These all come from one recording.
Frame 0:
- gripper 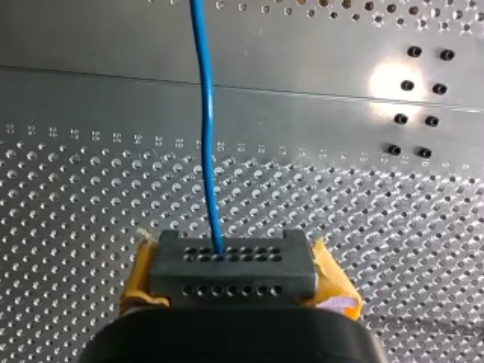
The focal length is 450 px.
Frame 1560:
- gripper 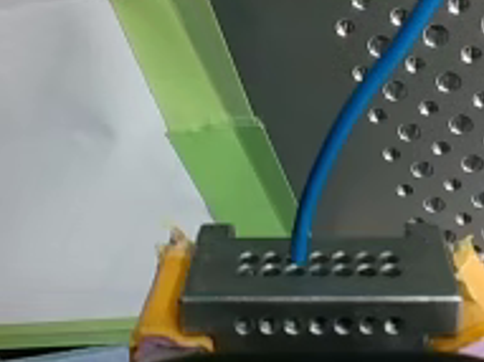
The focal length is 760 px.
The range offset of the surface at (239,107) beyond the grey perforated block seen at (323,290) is 20 centimetres.
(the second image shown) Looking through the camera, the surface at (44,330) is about 49 centimetres away.
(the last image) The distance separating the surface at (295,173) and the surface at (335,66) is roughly 6 centimetres.
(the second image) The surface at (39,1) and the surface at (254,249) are 21 centimetres apart.
